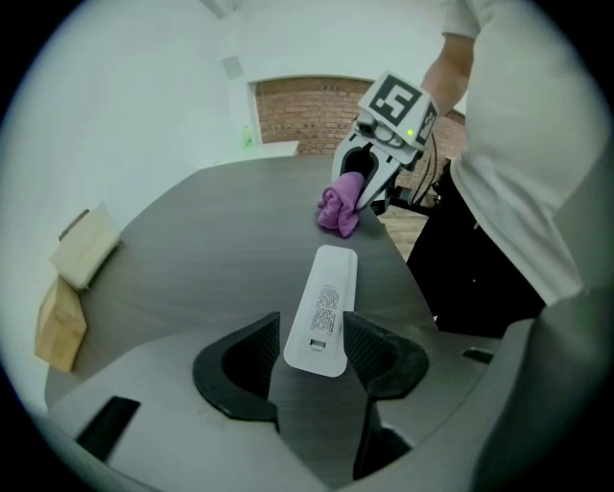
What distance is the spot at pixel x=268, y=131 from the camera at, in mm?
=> About 1307 millimetres.
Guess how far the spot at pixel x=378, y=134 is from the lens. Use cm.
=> About 16.1 centimetres.
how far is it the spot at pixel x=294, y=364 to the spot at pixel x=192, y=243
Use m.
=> About 0.256 metres.
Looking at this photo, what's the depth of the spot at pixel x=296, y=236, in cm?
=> About 22.3 centimetres.
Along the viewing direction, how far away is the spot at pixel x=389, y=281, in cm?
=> About 16.1 centimetres.
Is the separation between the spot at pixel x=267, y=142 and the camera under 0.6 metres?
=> No.
